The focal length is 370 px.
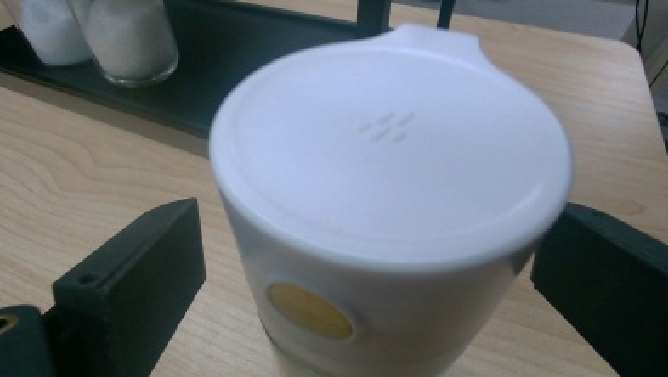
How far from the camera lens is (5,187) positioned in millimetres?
252

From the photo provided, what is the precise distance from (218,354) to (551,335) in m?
0.172

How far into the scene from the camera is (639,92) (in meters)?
0.335

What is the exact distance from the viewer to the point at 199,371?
0.587ft

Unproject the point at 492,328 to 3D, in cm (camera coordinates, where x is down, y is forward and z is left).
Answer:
(7.3, 19.3, -8.3)

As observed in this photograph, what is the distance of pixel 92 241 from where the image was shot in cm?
22.4

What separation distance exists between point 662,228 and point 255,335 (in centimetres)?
25.2

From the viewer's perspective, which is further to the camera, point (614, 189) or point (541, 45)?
point (541, 45)

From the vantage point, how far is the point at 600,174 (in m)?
0.260

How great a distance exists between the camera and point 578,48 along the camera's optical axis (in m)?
0.394

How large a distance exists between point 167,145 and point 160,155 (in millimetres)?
11

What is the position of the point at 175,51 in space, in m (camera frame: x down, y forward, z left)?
(-0.120, 0.324, 0.139)

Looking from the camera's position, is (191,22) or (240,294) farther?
(191,22)

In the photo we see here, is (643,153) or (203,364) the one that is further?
(643,153)

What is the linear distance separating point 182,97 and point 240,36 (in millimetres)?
112

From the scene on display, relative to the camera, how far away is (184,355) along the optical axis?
0.183m

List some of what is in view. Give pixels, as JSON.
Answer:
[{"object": "jar", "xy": [383, 231]}]

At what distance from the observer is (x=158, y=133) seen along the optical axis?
29.2cm
